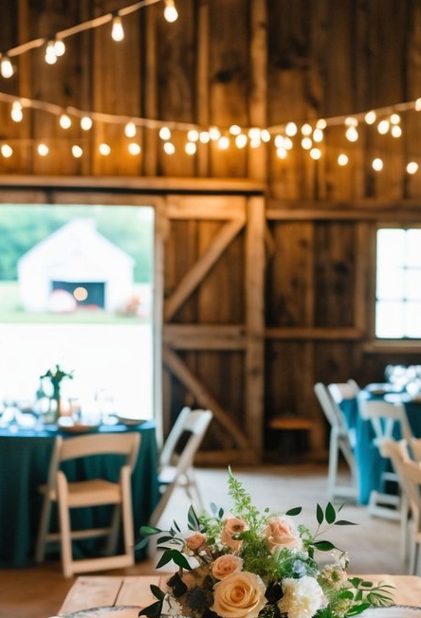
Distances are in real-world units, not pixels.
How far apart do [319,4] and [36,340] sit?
10.4 metres

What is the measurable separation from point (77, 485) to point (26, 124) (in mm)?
4997

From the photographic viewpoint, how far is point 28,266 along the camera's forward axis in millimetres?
21611

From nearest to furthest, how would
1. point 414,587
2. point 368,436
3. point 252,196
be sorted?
1. point 414,587
2. point 368,436
3. point 252,196

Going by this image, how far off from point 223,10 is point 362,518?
5269mm

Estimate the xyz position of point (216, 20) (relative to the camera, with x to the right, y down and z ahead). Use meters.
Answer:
(0.06, -2.72, 11.44)

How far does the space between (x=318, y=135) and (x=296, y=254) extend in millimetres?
1155

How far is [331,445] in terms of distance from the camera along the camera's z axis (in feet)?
32.4

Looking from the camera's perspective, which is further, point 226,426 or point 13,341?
point 13,341

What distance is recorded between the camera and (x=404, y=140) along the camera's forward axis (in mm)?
11640

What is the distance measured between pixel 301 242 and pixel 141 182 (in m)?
1.65

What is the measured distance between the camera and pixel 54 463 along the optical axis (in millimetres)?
6983

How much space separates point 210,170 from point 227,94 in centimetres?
74

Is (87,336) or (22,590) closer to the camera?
(22,590)

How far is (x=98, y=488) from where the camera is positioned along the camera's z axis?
7.08m

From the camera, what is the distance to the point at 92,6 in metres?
11.4

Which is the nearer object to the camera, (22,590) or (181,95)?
(22,590)

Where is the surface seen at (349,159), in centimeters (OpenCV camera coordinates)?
(134, -144, 1158)

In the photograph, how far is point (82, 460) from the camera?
7341 millimetres

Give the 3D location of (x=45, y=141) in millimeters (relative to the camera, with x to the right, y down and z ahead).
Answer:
(-1518, -1542, 11218)

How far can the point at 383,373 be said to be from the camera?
1159cm

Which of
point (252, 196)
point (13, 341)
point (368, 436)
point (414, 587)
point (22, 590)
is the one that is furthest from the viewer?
point (13, 341)

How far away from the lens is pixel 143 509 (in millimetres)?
7567
